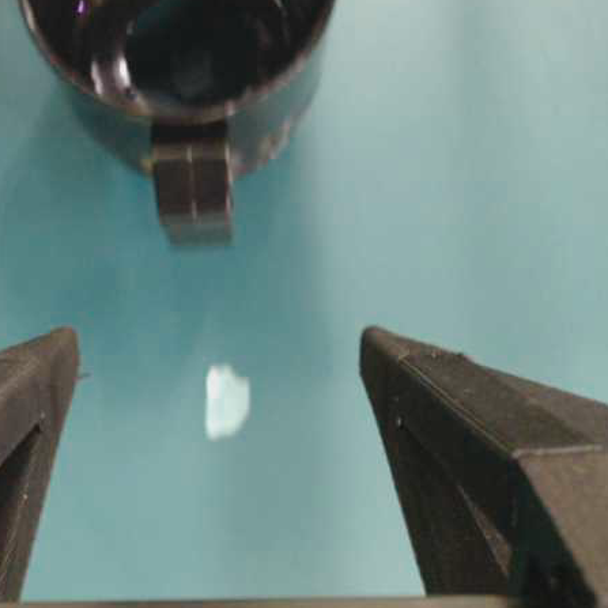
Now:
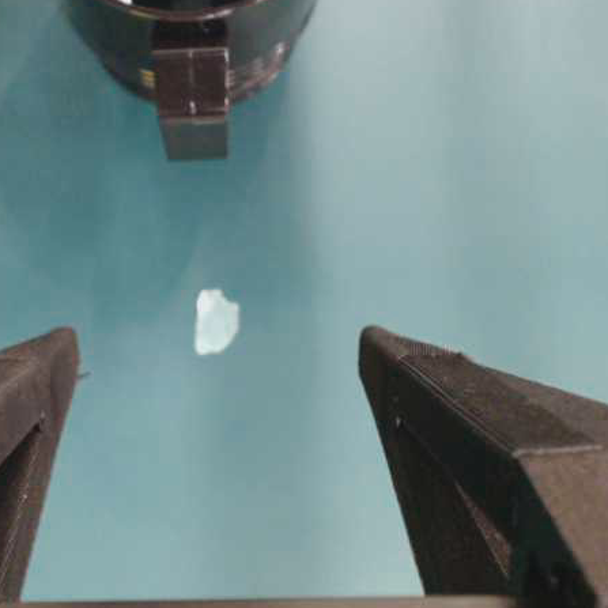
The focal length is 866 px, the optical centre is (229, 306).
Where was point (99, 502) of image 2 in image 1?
[115, 586]
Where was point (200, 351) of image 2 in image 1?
[210, 427]
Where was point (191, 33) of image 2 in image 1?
[189, 133]
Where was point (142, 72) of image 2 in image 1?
[141, 159]
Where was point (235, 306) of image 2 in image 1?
[246, 385]
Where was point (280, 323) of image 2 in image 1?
[291, 399]
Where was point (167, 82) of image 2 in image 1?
[167, 181]
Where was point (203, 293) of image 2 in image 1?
[212, 370]
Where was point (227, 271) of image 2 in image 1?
[236, 348]
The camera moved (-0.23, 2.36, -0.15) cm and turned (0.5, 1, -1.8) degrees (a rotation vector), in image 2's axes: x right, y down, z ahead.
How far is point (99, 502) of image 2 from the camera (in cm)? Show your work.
Match in image 1: (115, 586)
Lens distortion: small
With the camera's turn undone = (115, 586) rotated by (-0.5, -1, 1.8) degrees = (90, 591)
Shift in y = 591 - 502 = 89 px
Pixels from centre = 591 - 306 = 285 px
Depth = (focal length × move down - pixels from centre × move ahead) / shift = (866 × 2.36 - 285 × (-0.15)) / 89 = (2043.76 - (-42.75)) / 89 = 2086.51 / 89 = 23.4 cm
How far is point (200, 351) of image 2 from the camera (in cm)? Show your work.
Match in image 1: (210, 427)
Lens distortion: small
With the camera's turn undone = (210, 427) rotated by (-0.5, -1, 1.8) degrees = (191, 434)
Shift in y = 434 - 351 = 83 px
Pixels from centre = 434 - 306 = 128 px
Depth = (focal length × move down - pixels from centre × move ahead) / shift = (866 × 2.36 - 128 × (-0.15)) / 83 = (2043.76 - (-19.2)) / 83 = 2062.96 / 83 = 24.9 cm
